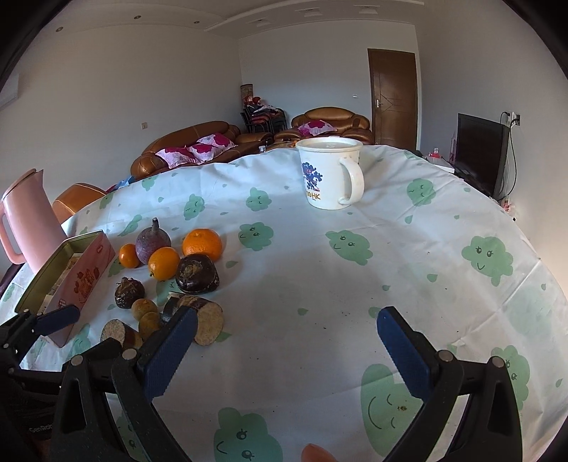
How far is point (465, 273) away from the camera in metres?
0.17

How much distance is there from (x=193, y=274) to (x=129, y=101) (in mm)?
3071

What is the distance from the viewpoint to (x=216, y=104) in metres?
3.16

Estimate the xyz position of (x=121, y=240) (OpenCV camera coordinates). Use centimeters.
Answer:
(-30.5, -0.8, 32.0)

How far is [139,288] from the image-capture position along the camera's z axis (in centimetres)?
19.7

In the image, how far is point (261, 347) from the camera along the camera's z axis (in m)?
0.15

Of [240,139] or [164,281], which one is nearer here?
[164,281]

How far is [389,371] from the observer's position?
12.3 centimetres

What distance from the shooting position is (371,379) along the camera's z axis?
0.398 feet

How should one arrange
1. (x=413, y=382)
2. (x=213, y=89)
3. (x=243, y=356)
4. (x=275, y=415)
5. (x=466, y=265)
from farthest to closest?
(x=213, y=89) > (x=466, y=265) > (x=243, y=356) > (x=275, y=415) > (x=413, y=382)

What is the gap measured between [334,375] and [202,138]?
3.23m

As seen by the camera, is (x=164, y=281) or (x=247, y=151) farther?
(x=247, y=151)

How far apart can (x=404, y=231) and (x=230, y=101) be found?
440.0cm

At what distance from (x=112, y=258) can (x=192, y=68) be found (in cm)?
381.6

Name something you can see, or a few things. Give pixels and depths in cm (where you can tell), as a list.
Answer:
- pink jug (32, 220)
- white mug (330, 174): 28.2 cm

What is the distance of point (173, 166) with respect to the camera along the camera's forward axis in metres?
2.01

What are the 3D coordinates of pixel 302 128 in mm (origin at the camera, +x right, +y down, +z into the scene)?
(256, -1844, 3119)

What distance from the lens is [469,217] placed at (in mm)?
192
